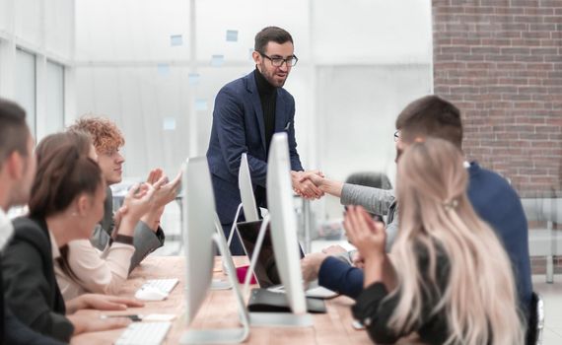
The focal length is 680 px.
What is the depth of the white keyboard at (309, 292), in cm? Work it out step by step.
Edge pixels: (275, 286), (338, 295)
Actual span ≈ 19.0 cm
Span in the image = √((338 - 275)² + (295 - 286)²) = 64 px
Depth = focal length × actual span / span in the image = 680 × 19.0 / 64 = 201.9 cm
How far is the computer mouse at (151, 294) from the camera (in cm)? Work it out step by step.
Edge pixels: (134, 294), (168, 294)
Actual span ≈ 10.2 cm
Span in the image = 168 - 134 = 34 px
Depth = focal length × actual span / span in the image = 680 × 10.2 / 34 = 204.0 cm
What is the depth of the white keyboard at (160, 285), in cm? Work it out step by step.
Edge pixels: (141, 285), (176, 285)
Actual span ≈ 11.5 cm
Span in the image = 176 - 141 = 35 px
Depth = focal length × actual span / span in the image = 680 × 11.5 / 35 = 223.4 cm
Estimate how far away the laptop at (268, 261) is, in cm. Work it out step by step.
Edge pixels: (243, 222), (319, 298)
Actual span ≈ 32.3 cm
Span in the image = √((319 - 243)² + (298 - 222)²) = 107 px
Depth = focal length × actual span / span in the image = 680 × 32.3 / 107 = 205.3 cm
